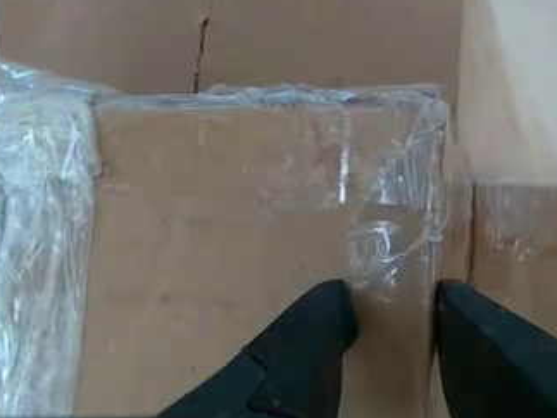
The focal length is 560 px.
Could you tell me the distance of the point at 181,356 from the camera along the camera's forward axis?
0.122 m

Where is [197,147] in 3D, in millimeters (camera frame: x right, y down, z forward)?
(-17, -13, 123)

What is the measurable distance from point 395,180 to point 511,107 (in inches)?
3.85

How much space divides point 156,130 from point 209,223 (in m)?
0.025

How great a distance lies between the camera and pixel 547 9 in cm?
18.3

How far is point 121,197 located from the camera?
5.09 inches

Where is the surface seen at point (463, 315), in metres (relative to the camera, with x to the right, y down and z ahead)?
(0.029, 0.017, 0.086)

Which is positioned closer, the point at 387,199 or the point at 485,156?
the point at 387,199

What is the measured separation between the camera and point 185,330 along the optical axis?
0.122 metres

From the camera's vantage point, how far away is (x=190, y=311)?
4.80 inches

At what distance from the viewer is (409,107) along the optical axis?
11.1cm

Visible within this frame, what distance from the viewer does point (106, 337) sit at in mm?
130

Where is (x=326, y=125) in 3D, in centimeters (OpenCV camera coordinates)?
(1.0, -1.7, 11.5)

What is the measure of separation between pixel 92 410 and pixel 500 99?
0.509 ft

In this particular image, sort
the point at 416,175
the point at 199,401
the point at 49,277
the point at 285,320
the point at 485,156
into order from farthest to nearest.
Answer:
the point at 485,156 > the point at 49,277 > the point at 416,175 > the point at 285,320 > the point at 199,401

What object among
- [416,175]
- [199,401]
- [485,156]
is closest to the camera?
[199,401]

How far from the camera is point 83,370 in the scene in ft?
0.434

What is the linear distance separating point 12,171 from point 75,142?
0.66 inches

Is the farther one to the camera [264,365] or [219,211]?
[219,211]

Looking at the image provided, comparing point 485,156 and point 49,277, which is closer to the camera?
point 49,277

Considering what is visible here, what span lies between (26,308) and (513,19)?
0.174 m

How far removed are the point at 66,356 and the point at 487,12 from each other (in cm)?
17.0

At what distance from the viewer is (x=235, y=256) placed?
11.8 cm
